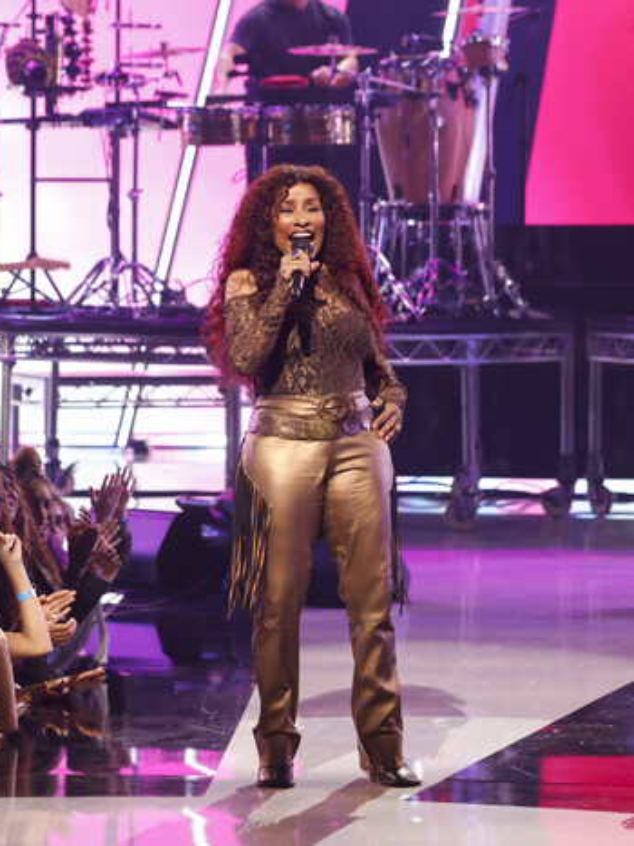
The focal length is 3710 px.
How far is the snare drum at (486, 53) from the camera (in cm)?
1857.8
